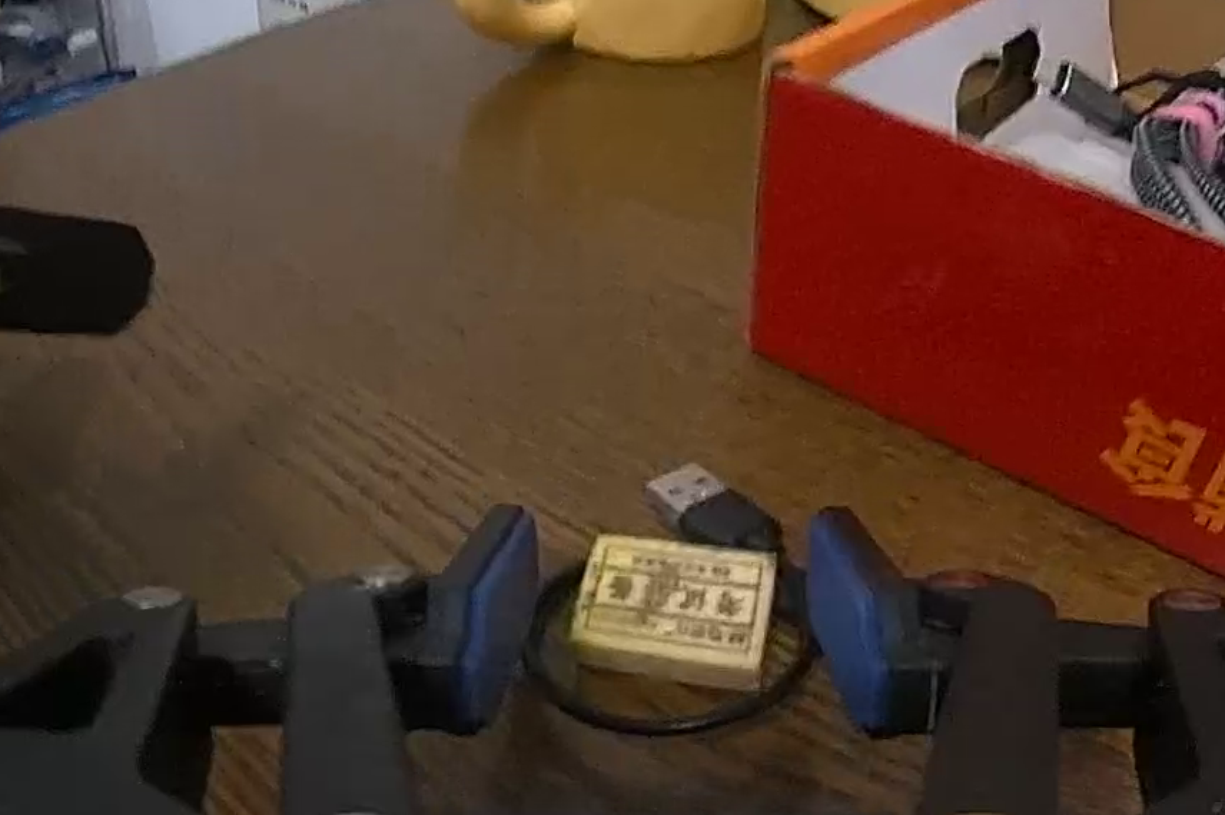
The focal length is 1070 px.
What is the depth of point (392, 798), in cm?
6.1
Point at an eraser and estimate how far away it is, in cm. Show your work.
Pixel: (659, 606)
Opposite edges: (577, 599), (771, 623)
Size in pixels = √((771 - 577)² + (623 - 599)²) = 195 px
True size ≈ 3.2 cm
Depth = focal length × true size / size in pixels = 1070 × 3.2 / 195 = 17.6 cm
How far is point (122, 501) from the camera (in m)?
0.20
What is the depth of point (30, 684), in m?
0.07
